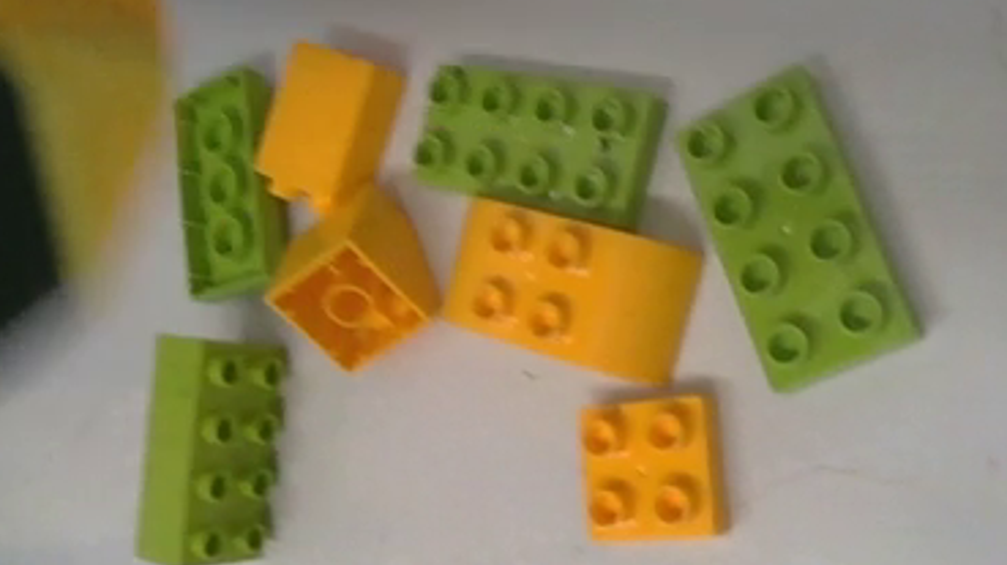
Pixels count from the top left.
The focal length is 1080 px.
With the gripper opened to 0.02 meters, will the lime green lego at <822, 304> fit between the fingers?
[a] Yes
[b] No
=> b
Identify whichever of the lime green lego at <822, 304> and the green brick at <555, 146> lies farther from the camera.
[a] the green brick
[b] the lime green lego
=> a
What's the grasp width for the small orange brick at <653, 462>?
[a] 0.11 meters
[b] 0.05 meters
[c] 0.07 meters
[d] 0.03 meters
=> d
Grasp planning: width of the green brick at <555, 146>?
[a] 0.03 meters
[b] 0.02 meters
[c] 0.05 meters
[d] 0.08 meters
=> a
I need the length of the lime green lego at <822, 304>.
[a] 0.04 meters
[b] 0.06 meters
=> b
